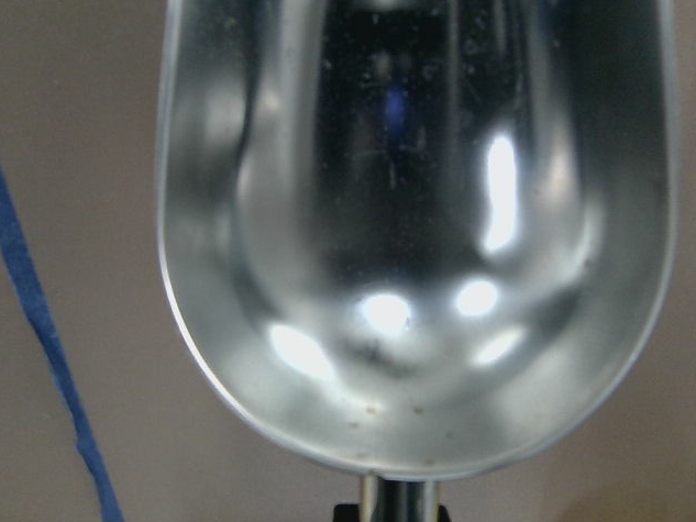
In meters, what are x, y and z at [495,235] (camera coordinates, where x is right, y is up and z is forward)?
(0.041, 0.007, 0.140)

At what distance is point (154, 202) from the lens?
16.9 cm

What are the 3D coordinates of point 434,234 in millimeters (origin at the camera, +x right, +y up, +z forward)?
(24, 7, 140)

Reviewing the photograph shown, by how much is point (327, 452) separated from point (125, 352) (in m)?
0.112

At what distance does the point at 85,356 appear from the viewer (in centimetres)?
19.4

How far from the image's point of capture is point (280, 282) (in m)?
0.139

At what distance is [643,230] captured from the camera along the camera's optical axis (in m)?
0.146

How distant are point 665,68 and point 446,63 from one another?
0.067 meters

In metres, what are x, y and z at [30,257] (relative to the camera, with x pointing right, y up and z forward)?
(-0.110, 0.001, 0.176)

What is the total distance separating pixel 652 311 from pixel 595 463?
0.380 ft

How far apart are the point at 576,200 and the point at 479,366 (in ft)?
0.177

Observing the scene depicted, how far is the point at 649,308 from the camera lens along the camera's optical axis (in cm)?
14.3

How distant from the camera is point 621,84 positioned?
0.142 m

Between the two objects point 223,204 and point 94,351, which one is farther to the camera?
point 94,351

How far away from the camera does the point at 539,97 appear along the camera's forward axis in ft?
0.456

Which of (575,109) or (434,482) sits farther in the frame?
(575,109)

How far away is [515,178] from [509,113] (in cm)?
1.8

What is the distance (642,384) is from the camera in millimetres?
209

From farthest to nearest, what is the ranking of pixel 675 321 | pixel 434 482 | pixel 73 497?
1. pixel 73 497
2. pixel 675 321
3. pixel 434 482

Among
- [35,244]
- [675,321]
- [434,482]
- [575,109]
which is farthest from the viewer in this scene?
[675,321]

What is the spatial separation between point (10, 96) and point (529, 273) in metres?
0.161

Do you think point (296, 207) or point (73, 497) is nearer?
point (296, 207)

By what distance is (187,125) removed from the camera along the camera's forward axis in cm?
14.2
